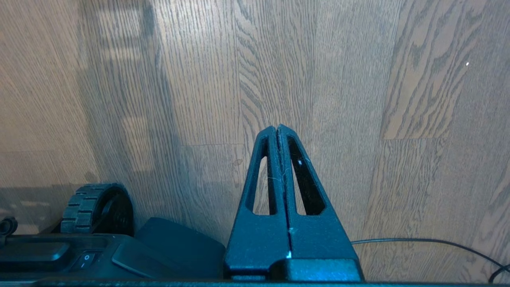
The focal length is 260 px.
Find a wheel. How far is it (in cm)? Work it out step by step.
Position in the image: (98, 212)
Edges: (67, 207), (132, 209)
Size in pixels = √((132 - 67)² + (209 - 207)²) = 65 px
Real size ≈ 11.7 cm
Depth = focal length · real size / size in pixels = 260 · 11.7 / 65 = 46.8 cm
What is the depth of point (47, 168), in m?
0.533
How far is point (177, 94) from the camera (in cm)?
45.6
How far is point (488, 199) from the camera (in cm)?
52.5
